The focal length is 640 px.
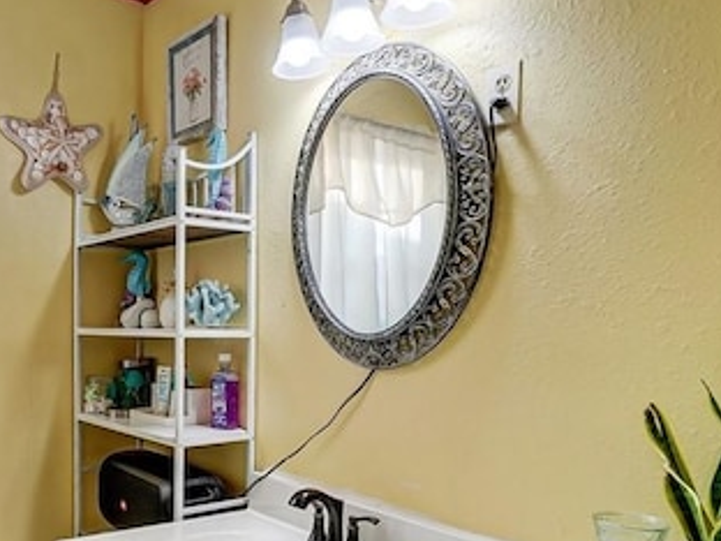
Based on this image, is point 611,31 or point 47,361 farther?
point 47,361

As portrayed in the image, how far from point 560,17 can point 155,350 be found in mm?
1441

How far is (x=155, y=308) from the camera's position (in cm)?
191

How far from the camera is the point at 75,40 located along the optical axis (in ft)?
6.63

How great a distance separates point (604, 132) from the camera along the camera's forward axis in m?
1.15

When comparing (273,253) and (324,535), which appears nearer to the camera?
(324,535)

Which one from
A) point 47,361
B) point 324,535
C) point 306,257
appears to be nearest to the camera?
point 324,535

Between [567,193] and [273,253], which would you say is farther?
[273,253]

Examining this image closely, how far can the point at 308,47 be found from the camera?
150 centimetres

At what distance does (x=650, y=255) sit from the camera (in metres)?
1.09

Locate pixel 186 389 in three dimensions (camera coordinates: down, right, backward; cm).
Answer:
(33, -49, -172)

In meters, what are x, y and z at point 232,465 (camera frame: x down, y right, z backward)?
(0.55, -0.36, -1.73)

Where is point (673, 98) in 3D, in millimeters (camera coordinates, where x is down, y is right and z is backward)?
(-246, 445, -1089)

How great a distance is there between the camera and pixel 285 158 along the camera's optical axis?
1.66m

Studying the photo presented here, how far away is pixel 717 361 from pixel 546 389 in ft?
0.82

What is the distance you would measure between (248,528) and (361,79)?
1069mm

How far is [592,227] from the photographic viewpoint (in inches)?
45.2

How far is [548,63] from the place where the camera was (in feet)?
4.02

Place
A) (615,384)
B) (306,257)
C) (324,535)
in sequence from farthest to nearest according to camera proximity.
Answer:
(306,257) → (324,535) → (615,384)

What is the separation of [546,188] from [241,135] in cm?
91

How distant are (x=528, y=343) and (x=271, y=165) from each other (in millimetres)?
834

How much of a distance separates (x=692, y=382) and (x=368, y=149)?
30.3 inches

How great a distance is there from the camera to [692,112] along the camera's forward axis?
1.07 metres
